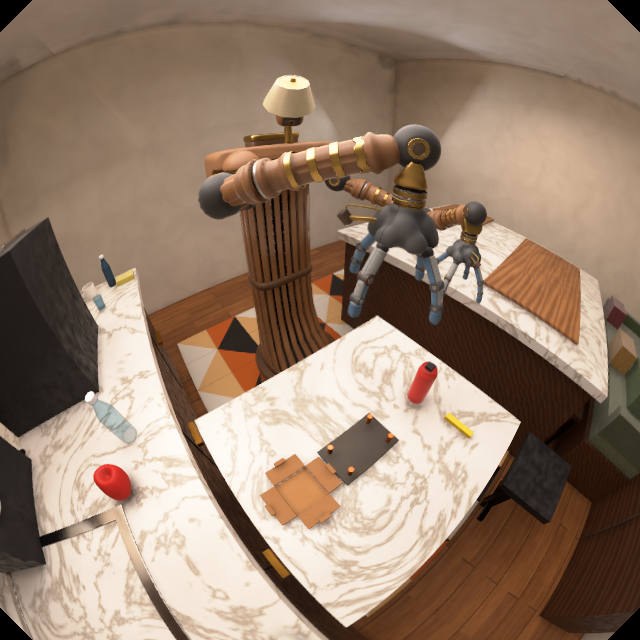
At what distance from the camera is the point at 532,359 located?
108.0cm

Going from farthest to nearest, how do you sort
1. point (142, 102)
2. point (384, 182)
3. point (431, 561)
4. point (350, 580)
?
point (384, 182), point (142, 102), point (431, 561), point (350, 580)

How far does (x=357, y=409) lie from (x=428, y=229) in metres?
0.630

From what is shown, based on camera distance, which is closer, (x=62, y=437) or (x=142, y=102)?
(x=62, y=437)

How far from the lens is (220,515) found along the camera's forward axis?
486 millimetres

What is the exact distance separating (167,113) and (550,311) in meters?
3.408

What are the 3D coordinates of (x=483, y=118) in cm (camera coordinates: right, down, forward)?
(211.8, -261.0, 215.4)

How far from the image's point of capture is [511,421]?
73.5 centimetres

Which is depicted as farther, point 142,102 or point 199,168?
point 199,168

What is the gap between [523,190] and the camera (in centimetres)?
226.3

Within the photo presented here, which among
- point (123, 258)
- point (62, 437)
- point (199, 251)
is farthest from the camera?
point (199, 251)

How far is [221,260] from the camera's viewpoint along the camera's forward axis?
2.886m

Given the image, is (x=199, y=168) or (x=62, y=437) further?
(x=199, y=168)

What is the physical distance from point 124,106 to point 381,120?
135.84 inches

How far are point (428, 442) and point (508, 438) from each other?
0.327m

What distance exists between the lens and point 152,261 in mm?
2317

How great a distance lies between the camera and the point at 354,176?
3.433 meters

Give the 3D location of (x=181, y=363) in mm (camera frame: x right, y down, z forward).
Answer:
(-1231, 387, 2059)

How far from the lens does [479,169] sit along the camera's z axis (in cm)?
261.3

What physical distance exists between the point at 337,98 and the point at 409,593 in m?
4.696

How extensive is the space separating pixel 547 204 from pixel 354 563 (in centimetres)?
375.2

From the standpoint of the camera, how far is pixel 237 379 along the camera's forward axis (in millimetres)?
1940

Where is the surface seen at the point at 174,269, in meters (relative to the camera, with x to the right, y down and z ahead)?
(-1.622, -0.563, 2.542)
